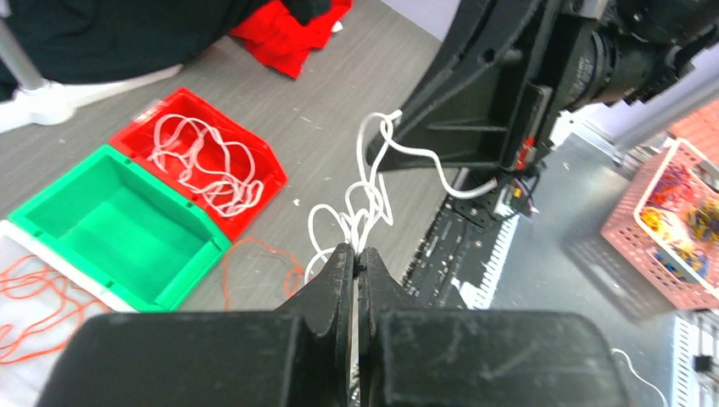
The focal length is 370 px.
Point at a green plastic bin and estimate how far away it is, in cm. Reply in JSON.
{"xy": [128, 231], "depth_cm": 46.0}
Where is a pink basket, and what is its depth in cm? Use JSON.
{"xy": [635, 241], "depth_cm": 64.1}
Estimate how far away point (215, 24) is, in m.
0.517
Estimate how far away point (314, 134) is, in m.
0.603
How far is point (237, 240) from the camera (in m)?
0.497
